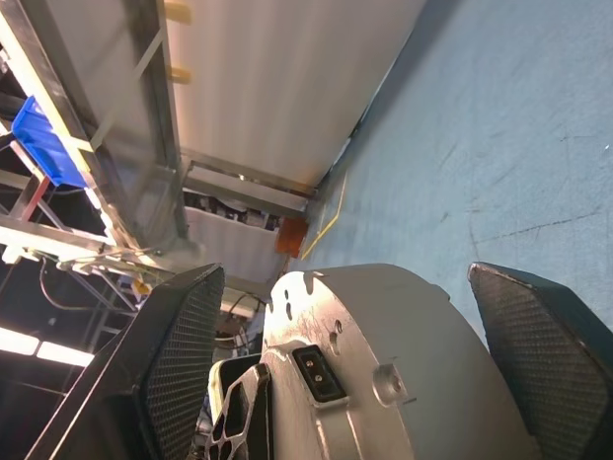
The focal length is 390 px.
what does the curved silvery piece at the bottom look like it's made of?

metal, or metallic-looking plastic

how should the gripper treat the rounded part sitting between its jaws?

grip it gently, avoid scraping it

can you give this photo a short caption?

a robot gripper's view across a blue floor in a workshop, tilted on its side.

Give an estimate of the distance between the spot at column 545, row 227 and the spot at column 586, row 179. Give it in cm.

It comes to 3.1 centimeters.

